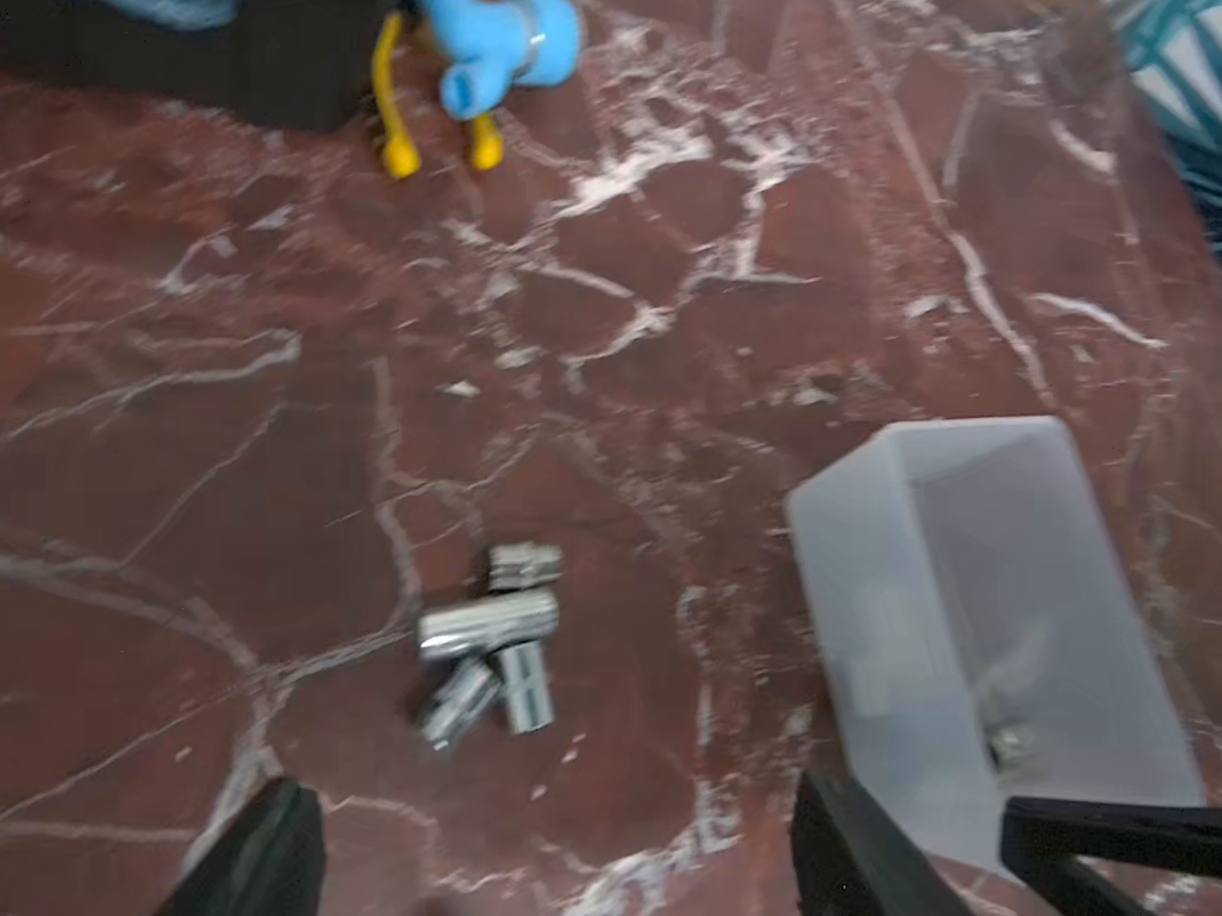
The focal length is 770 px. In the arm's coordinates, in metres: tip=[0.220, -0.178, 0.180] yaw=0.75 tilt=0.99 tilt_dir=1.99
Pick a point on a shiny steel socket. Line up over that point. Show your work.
Shiny steel socket: at (516, 617)
Where the gripper would land: (307, 778)
Error right in the picture ≈ 0.059 m
Error up in the picture ≈ 0.046 m
Picture right, in the arm's axes = (cos(yaw), sin(yaw)) = (cos(0.75), sin(0.75)) = (0.732, 0.682)
Picture up, in the arm's axes = (-sin(yaw), cos(yaw)) = (-0.682, 0.732)
Move = error right × picture right + error up × picture up = 0.059 × (0.732, 0.682) + 0.046 × (-0.682, 0.732) = (0.012, 0.074) m
Target = tip + move = (0.220, -0.178) + (0.012, 0.074) = (0.232, -0.104) m
Distance to move = √(0.012² + 0.074²) = 0.075 m
Lined up before moving (within 0.02 m)? 0.075 ≥ 0.02, so no
